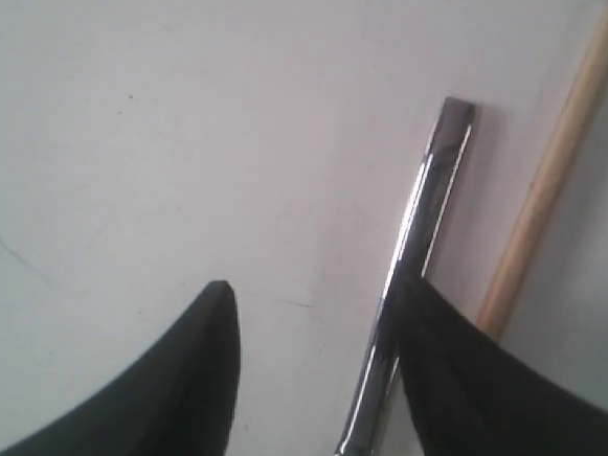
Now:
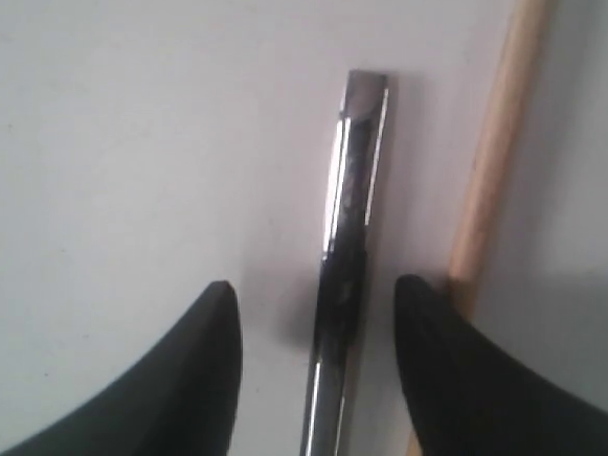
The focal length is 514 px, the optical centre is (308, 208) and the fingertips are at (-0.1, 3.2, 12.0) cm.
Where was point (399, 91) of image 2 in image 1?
[482, 119]
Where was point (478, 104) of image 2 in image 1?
[544, 138]
